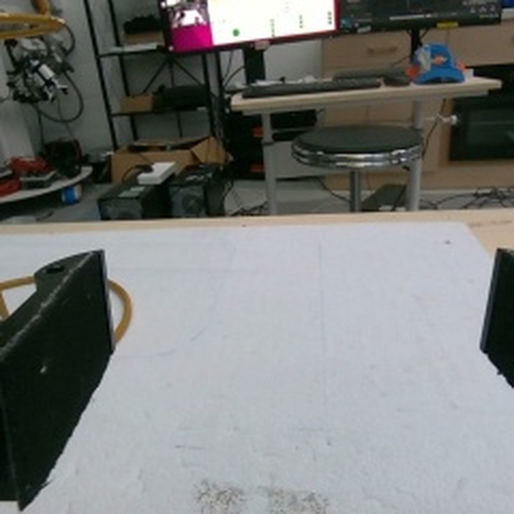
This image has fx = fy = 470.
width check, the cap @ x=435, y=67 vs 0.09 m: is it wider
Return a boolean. true
